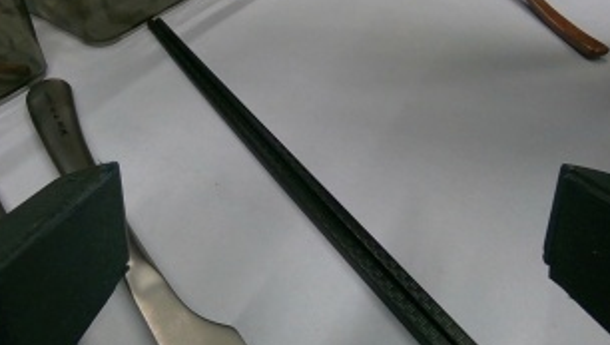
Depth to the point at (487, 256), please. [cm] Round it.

17

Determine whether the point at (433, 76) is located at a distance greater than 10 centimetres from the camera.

yes

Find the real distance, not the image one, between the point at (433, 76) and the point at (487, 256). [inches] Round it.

4

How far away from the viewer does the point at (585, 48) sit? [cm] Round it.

27

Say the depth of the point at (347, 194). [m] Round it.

0.18

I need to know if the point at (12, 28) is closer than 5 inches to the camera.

no

